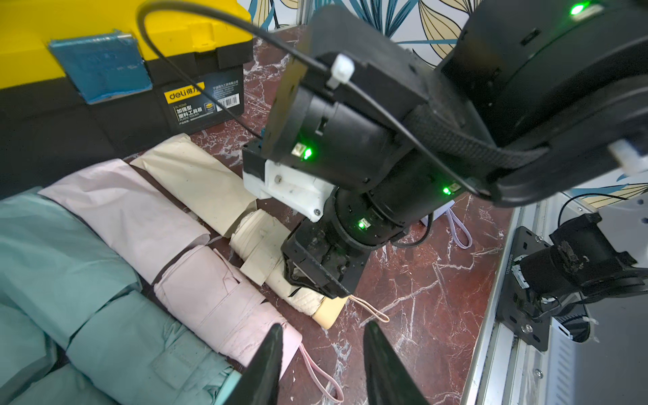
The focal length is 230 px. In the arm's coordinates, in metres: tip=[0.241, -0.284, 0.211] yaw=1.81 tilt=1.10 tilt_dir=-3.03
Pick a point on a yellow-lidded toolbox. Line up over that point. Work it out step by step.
Yellow-lidded toolbox: pixel (93, 100)
Spot straight below the gripper: (281, 356)
Offset right in the image ≈ -0.231 m
Offset up in the image ≈ 0.208 m
Image right, in the arm's axes = (cos(yaw), sin(yaw)) = (cos(1.81), sin(1.81)) = (-0.237, 0.972)
Image up, in the arm's axes = (-sin(yaw), cos(yaw)) = (-0.972, -0.237)
Move = offset right × image right + offset up × image up = -0.231 × (-0.237, 0.972) + 0.208 × (-0.972, -0.237) = (-0.147, -0.274) m
Goal = tip + move = (0.241, -0.284) + (-0.147, -0.274) = (0.094, -0.558) m
Distance to move = √((-0.147)² + (-0.274)²) = 0.311 m
Lined up before moving (within 0.02 m)? 0.311 ≥ 0.02, so no
